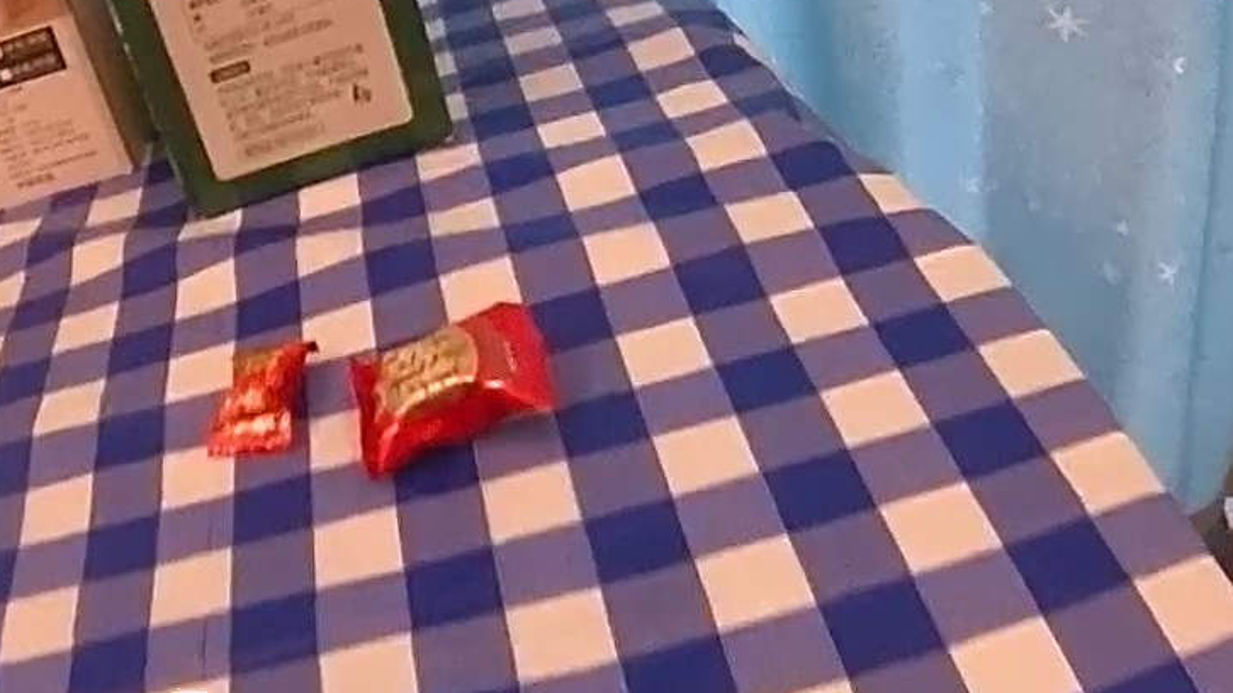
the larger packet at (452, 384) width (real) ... 3.7cm
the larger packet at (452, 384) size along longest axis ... 6.5cm
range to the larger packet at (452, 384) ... 40.0cm
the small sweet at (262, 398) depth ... 43.7cm
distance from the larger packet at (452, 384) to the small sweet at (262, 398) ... 7.7cm
